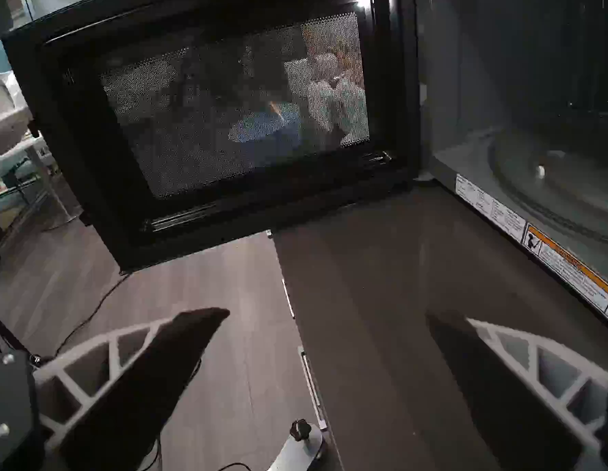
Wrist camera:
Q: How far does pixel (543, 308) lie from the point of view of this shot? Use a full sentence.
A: From where the picture was taken, pixel (543, 308) is about 26.2 centimeters away.
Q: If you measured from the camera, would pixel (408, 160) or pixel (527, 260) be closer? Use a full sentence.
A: Between pixel (527, 260) and pixel (408, 160), the nearer to the camera turns out to be pixel (527, 260).
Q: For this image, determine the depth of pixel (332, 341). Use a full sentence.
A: Seen from the camera, pixel (332, 341) lies at a depth of 29.1 centimeters.
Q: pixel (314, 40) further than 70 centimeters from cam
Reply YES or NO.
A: NO
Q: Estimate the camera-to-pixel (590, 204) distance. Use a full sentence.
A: Looking through the camera, pixel (590, 204) is about 28.3 centimeters away.
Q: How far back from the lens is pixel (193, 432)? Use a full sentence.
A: The z-distance from the camera to pixel (193, 432) is 109.1 centimeters.
